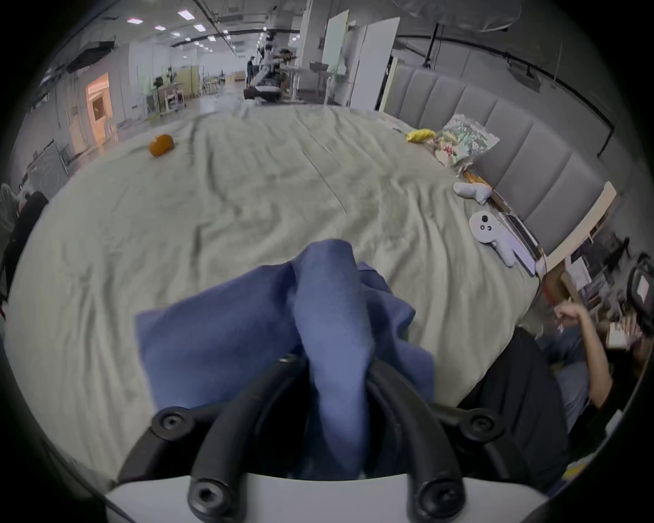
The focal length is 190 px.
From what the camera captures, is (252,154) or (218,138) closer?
(252,154)

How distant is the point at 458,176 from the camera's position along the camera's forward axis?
0.460m

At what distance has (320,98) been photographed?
3.231 meters

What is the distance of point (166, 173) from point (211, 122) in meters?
0.369

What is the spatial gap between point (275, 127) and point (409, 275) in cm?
51.5

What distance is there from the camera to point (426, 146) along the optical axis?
1.842 feet

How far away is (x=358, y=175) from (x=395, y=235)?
151 millimetres

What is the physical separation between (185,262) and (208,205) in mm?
97

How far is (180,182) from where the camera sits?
25.7 centimetres

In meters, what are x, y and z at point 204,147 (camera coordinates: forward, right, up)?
(0.343, -0.287, 0.269)

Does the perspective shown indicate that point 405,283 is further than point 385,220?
No

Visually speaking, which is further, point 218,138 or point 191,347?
point 218,138

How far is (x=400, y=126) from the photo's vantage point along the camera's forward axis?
678 millimetres

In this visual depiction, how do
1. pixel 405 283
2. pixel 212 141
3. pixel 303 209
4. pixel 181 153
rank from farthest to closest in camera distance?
pixel 212 141, pixel 181 153, pixel 303 209, pixel 405 283

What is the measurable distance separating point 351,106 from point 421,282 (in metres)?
3.532

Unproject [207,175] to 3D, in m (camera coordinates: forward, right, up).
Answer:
(0.274, -0.209, 0.151)

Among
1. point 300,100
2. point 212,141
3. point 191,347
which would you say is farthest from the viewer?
point 300,100

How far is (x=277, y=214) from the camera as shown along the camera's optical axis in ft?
0.790

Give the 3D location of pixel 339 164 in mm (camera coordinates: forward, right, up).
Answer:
(349, 24, 192)

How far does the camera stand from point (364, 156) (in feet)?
1.298

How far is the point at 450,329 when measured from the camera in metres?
0.184

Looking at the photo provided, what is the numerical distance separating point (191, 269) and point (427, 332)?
259mm

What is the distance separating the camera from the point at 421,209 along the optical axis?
0.305m
